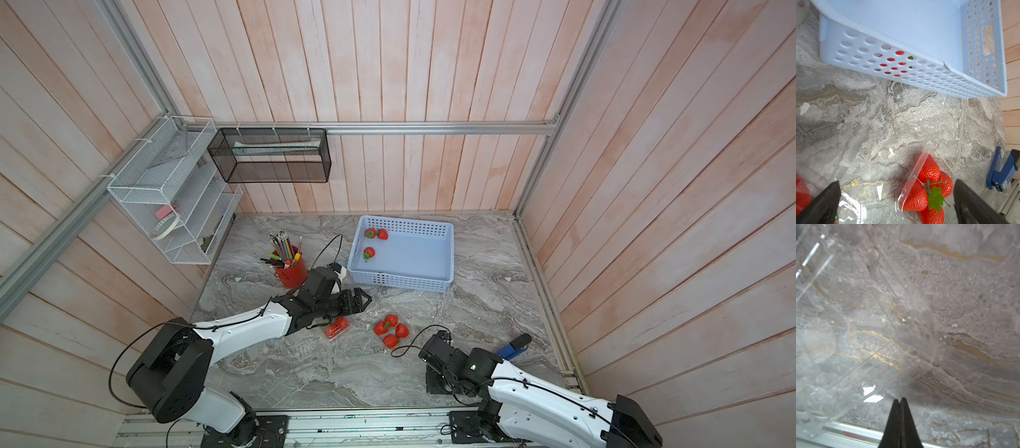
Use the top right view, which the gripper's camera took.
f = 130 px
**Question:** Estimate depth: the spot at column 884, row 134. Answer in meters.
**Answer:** Its depth is about 0.175 meters.

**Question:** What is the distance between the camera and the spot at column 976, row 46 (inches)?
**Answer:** Somewhere near 11.9 inches.

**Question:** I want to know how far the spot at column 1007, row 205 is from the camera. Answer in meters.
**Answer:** Roughly 0.469 meters from the viewpoint.

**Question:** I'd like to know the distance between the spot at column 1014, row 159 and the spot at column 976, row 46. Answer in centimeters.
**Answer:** Straight line: 32.6 centimeters.

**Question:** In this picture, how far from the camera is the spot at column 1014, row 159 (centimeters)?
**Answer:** About 39.6 centimeters.

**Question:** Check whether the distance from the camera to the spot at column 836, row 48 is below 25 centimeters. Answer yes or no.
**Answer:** Yes.

